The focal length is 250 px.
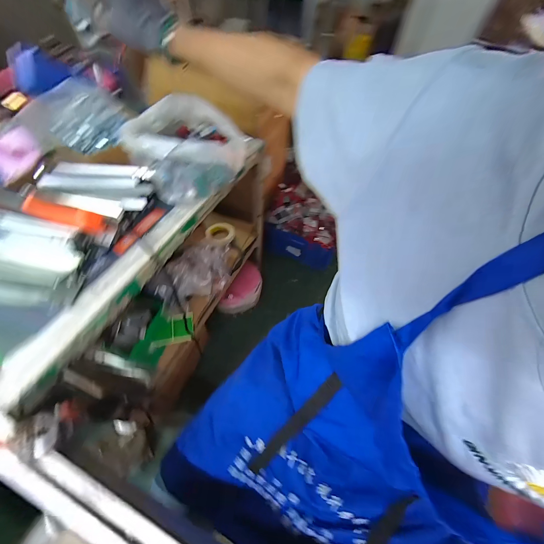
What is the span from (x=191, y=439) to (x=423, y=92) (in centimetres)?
58.2

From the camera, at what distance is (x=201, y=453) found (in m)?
0.443

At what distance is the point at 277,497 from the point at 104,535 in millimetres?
279

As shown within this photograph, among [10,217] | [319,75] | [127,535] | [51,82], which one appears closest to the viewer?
[319,75]

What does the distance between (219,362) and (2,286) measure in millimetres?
806

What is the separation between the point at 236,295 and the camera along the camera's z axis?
1.050 metres

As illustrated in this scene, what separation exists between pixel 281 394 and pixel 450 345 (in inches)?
14.06

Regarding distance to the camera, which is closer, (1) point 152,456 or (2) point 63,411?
(2) point 63,411

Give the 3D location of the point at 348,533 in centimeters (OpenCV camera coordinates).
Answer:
(12.0, 40.9, 38.5)

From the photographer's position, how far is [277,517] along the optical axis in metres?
0.422

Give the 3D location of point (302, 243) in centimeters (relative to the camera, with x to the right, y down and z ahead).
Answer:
(16.2, -14.7, 129.0)

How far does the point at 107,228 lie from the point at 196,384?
77.3 centimetres

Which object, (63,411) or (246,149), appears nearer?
(63,411)

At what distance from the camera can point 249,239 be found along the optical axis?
1000mm

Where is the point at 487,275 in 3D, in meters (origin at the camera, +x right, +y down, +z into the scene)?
(0.128, 0.002, 0.147)

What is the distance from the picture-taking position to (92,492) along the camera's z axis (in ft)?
0.991

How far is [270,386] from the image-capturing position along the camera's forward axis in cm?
47.5

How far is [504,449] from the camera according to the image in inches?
7.09

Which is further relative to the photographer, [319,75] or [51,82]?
[51,82]

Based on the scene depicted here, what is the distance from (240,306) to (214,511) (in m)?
0.739

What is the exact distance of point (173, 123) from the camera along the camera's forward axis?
0.696 m

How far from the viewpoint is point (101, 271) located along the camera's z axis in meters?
0.446

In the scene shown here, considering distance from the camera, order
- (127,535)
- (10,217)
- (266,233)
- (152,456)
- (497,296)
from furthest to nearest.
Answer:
(266,233) → (152,456) → (10,217) → (127,535) → (497,296)
